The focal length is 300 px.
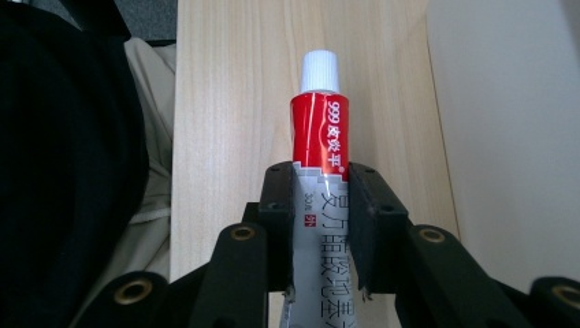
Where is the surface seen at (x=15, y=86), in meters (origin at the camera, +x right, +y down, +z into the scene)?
(-0.199, -0.056, 0.215)

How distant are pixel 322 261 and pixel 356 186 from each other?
25 millimetres

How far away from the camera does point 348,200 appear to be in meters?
0.102

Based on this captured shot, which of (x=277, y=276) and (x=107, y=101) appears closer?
(x=277, y=276)

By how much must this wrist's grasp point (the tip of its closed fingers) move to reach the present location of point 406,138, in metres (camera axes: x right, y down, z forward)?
(0.065, -0.022, 0.076)

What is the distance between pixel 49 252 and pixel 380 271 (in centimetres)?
23.6

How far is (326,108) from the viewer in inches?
4.24

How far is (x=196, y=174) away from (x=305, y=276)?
0.122 m

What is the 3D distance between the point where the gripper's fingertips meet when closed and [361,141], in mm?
88

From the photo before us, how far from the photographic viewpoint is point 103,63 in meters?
0.284

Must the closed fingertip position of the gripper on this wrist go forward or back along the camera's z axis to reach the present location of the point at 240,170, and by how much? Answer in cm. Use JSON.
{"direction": "forward", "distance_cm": 7.6}

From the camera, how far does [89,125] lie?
0.775ft

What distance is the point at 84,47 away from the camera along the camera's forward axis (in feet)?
0.929

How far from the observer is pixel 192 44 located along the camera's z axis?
0.212 meters

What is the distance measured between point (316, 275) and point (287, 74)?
14.8cm

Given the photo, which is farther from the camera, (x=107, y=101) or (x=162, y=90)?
(x=162, y=90)

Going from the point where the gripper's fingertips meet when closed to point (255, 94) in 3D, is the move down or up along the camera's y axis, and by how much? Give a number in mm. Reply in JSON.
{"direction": "up", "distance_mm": 53}

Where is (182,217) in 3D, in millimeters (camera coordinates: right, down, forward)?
(-66, 33, 183)

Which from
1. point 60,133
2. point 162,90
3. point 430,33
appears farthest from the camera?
point 162,90

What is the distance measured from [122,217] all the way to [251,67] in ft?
0.547

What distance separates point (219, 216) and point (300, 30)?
14.0cm

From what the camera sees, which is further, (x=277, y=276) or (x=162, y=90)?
(x=162, y=90)

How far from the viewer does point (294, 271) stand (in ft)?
0.296

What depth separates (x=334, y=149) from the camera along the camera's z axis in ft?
0.339

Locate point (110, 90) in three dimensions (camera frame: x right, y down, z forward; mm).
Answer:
(-162, -66, 267)

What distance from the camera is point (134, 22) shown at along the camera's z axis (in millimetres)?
1000

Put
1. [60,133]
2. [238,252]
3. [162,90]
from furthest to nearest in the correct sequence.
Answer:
[162,90] > [60,133] > [238,252]
